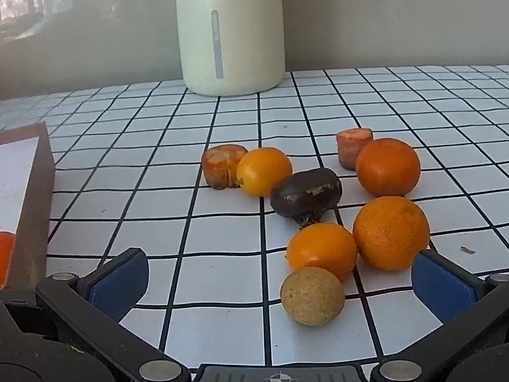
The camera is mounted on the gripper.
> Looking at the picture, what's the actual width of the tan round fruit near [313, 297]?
Roughly 2.8 centimetres.
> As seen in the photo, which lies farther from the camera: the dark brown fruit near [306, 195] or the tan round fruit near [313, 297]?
The dark brown fruit.
